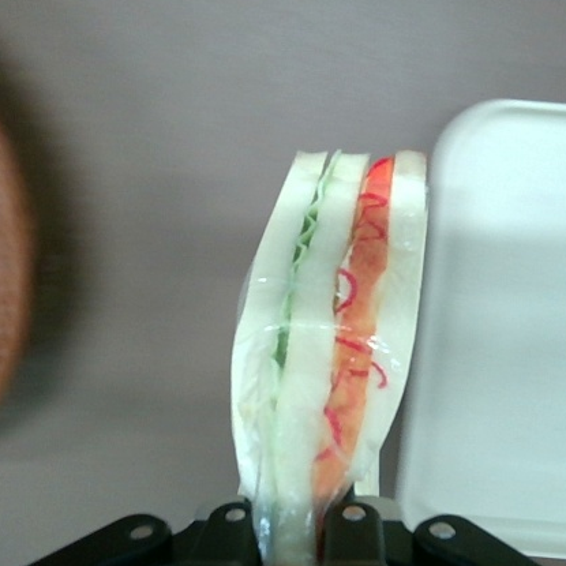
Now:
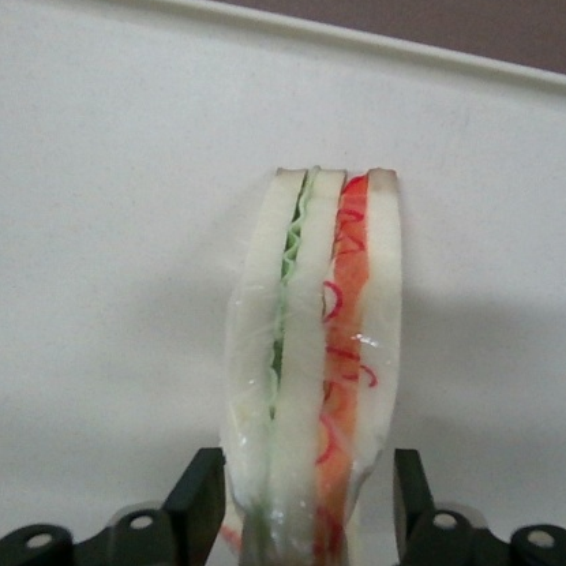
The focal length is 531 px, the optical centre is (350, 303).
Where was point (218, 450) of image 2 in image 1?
on the gripper
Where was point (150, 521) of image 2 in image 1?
on the gripper
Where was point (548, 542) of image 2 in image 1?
on the gripper
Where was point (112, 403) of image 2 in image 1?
out of view
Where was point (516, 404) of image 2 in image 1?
out of view
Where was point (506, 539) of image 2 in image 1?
on the gripper
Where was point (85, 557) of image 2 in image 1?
on the gripper
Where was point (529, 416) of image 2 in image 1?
out of view
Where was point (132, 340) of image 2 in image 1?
out of view
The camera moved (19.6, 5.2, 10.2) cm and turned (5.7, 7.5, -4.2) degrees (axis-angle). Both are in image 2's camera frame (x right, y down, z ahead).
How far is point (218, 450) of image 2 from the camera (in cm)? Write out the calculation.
Match in image 1: it moves with the camera, so can't triangulate
Depth by eye: about 15.3 cm
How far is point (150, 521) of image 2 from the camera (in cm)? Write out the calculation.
Match in image 1: it moves with the camera, so can't triangulate
Depth by eye: about 11.4 cm
